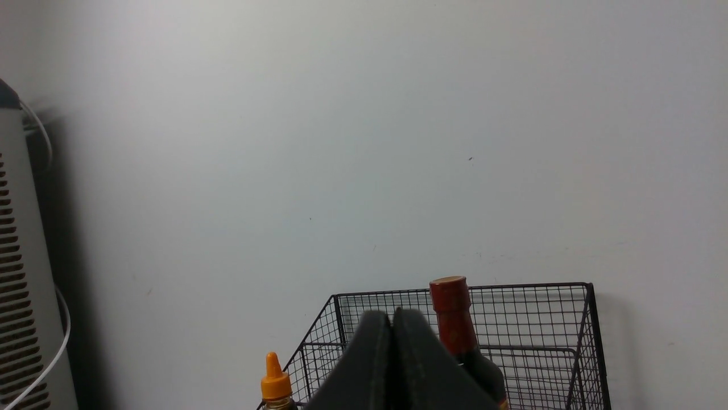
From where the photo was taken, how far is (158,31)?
0.932m

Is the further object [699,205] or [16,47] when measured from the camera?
[16,47]

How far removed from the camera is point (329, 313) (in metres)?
0.802

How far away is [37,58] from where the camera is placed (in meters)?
1.158

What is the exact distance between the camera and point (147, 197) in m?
1.009

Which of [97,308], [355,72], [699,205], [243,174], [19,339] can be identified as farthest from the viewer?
[97,308]

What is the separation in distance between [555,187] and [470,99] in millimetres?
149

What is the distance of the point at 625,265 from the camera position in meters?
0.574

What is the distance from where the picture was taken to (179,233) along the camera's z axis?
971mm

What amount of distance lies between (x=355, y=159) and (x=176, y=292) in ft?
1.622

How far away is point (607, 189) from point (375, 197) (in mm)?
302

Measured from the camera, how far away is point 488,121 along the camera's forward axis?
0.634m

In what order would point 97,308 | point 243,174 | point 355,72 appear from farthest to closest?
point 97,308
point 243,174
point 355,72

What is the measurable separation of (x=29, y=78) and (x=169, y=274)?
23.88 inches

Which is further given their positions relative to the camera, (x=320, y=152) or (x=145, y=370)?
(x=145, y=370)

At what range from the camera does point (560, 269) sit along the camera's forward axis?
611mm

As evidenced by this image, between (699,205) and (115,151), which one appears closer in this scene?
(699,205)

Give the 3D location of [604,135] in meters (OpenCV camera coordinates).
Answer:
(0.252, -0.086, 0.569)

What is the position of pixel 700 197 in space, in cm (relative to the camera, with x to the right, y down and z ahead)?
(33.2, -1.7, 52.8)

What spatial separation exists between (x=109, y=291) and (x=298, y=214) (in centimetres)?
57.5

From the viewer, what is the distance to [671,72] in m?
0.527

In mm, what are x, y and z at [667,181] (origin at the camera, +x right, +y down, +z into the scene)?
(306, -34, 542)

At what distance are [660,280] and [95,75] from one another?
1.058m
